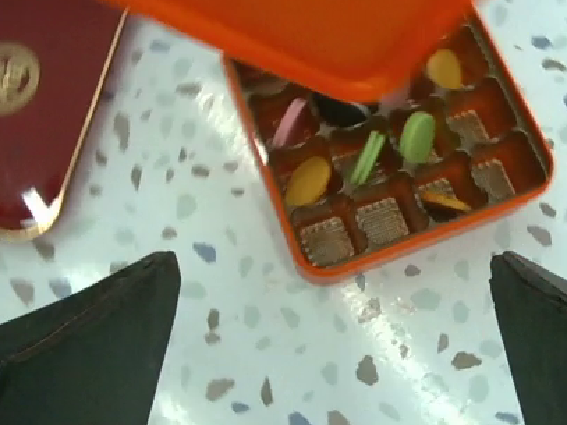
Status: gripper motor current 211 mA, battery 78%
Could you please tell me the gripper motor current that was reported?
The reported gripper motor current is 211 mA.
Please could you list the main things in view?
Divided tray, colourful rounded pieces, blurry orange object, dark red item, speckled surface, gripper fingers
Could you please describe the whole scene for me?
An orange-rimmed tray with small compartments sits on a pale speckled surface, and some compartments hold colourful rounded pieces. A blurry orange object covers part of it from above, and a dark red item with a gold-coloured edge is on the left. Two dark gripper fingers show at the lower corners.
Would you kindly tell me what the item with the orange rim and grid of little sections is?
A compartment tray
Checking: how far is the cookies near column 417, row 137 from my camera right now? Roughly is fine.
369 mm.
